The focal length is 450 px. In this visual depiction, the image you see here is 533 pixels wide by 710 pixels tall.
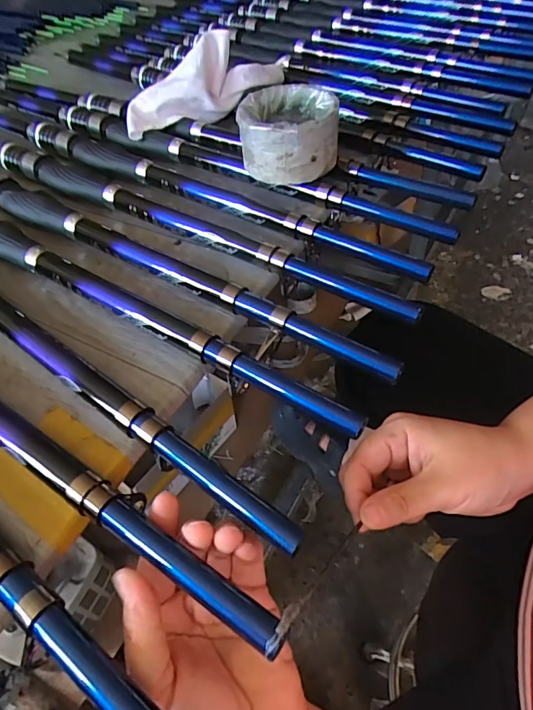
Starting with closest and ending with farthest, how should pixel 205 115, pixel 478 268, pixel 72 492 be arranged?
pixel 72 492 < pixel 205 115 < pixel 478 268

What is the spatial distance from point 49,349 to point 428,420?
243 mm

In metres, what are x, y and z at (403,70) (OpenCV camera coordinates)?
(0.160, -0.332, 0.523)

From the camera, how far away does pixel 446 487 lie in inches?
9.92

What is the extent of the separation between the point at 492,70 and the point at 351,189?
0.28 m

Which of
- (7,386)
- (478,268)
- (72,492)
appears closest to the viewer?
(72,492)

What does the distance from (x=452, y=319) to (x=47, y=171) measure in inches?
17.92

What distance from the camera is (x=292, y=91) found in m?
0.38

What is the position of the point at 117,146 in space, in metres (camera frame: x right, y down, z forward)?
(-0.156, -0.219, 0.470)

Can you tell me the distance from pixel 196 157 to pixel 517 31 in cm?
49.5

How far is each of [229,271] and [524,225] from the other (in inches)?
62.60

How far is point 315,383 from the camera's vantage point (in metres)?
1.21

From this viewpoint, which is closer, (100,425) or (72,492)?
(72,492)

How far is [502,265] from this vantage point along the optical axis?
1450 millimetres

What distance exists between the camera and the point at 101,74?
2.017 feet

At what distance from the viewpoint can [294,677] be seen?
0.21 meters

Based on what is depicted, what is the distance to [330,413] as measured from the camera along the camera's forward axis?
243 millimetres

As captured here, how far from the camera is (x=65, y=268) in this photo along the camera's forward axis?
13.24 inches

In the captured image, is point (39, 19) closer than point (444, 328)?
No

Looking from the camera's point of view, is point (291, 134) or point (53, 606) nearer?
point (53, 606)

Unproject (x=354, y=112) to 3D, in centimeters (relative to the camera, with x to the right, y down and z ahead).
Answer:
(9.0, -24.8, 45.9)

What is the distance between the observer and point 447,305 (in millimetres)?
1359

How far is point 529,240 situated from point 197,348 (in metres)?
1.60
